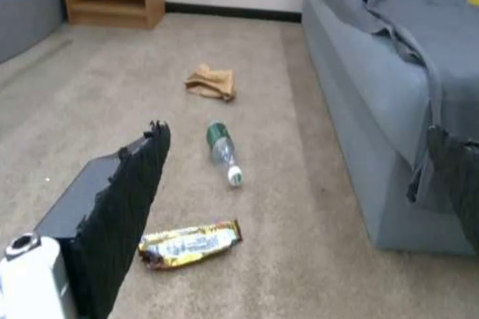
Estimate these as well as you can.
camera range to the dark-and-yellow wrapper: 0.60 m
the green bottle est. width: 0.06 m
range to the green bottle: 0.78 m
